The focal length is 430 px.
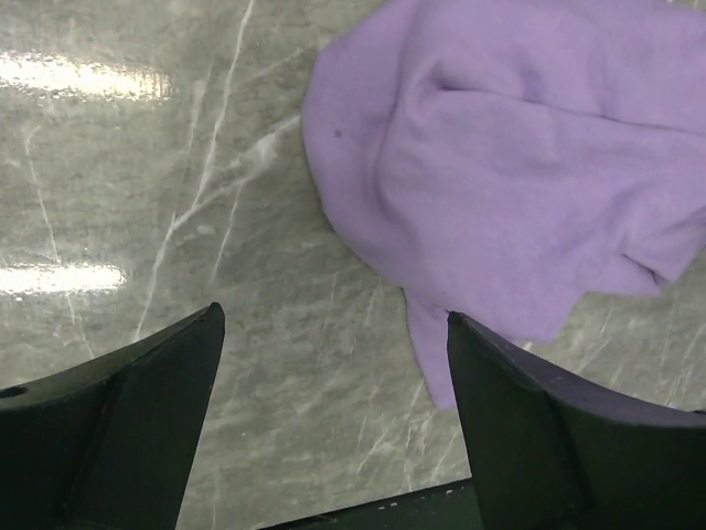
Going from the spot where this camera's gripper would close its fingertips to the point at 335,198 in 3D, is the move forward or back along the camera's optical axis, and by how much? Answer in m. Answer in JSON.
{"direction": "forward", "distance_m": 0.098}

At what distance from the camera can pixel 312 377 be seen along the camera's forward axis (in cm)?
28.9

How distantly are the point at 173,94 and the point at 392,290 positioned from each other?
175 mm

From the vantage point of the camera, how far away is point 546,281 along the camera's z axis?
0.282 m

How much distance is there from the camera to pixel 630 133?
281 mm

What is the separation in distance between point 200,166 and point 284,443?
7.46 inches

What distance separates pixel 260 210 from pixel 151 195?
58 millimetres

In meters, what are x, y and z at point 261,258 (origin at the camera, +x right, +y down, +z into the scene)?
(-0.053, -0.005, 0.256)

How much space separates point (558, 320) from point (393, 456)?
16.0 centimetres

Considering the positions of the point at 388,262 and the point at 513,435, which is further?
the point at 388,262

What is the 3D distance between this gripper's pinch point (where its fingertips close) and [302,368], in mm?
146

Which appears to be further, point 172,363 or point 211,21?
point 211,21

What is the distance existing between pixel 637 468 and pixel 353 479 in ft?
1.009

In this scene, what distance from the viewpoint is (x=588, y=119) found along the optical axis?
27.6 centimetres

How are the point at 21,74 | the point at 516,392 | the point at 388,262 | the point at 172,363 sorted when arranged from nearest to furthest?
the point at 516,392 < the point at 172,363 < the point at 21,74 < the point at 388,262

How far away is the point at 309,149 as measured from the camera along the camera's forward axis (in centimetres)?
24.1

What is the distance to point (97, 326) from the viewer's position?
0.233 meters

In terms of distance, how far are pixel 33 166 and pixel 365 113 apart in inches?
6.58

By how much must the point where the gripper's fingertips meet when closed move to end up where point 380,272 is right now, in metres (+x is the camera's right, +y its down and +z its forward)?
(0.023, -0.015, 0.116)

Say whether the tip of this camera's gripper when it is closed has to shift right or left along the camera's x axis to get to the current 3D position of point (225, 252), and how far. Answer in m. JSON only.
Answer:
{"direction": "left", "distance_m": 0.066}

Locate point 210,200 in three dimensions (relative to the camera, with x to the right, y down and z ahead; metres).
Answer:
(-0.077, -0.037, 0.237)

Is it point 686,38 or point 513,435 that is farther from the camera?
point 686,38

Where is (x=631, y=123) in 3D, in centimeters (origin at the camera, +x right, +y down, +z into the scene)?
(18.5, -9.6, 28.3)

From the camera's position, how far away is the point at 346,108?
23.8 cm

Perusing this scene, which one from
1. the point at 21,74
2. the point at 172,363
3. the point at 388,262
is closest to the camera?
the point at 172,363

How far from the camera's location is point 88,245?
221mm

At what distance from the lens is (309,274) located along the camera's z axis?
0.269 meters
